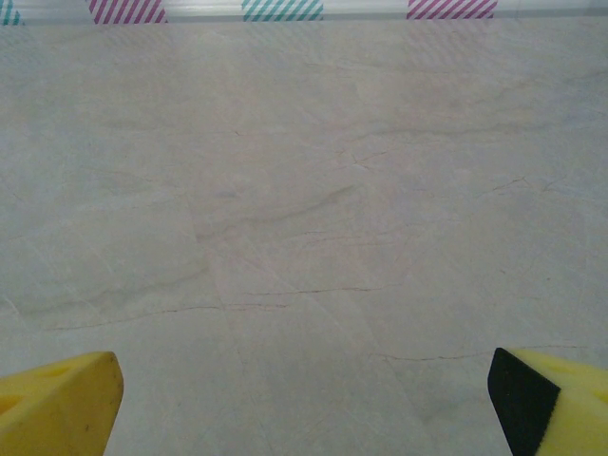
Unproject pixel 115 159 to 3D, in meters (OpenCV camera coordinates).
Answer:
(-0.125, -0.048, 0.252)

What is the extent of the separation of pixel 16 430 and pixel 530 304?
186 millimetres

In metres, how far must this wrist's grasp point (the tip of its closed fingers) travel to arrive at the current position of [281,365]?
0.069

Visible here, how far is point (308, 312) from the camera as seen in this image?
172mm

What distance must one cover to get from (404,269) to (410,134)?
11.1 cm

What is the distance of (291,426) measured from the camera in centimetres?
14.2

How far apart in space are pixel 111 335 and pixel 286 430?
90 millimetres

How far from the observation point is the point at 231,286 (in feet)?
0.601

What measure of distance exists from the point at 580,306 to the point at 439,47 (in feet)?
0.840

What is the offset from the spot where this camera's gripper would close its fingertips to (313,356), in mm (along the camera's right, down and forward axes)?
(4, 19, 66)

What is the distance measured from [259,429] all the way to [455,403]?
0.251ft

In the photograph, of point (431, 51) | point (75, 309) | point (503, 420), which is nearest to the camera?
point (503, 420)

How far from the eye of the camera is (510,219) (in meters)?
0.201

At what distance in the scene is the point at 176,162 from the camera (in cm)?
24.6

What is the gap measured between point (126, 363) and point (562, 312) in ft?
0.637

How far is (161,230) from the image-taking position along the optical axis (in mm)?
209

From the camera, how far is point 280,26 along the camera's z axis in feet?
1.238

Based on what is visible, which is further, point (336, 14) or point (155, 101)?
point (336, 14)

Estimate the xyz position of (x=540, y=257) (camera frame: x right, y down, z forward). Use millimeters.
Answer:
(120, 14, 185)

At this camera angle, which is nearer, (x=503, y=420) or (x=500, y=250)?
(x=503, y=420)

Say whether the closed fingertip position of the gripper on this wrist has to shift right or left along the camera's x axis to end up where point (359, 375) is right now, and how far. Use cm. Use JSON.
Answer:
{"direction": "right", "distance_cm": 2.3}

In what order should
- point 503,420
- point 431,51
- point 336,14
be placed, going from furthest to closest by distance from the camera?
point 336,14
point 431,51
point 503,420

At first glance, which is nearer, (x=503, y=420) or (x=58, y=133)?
(x=503, y=420)

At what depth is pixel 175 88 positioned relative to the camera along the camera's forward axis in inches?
12.15

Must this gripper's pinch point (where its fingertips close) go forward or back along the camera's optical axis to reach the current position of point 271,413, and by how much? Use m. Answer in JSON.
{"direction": "forward", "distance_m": 0.053}

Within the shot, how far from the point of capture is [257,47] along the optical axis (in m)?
0.349

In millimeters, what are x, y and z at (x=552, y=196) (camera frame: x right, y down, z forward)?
(144, -19, 211)
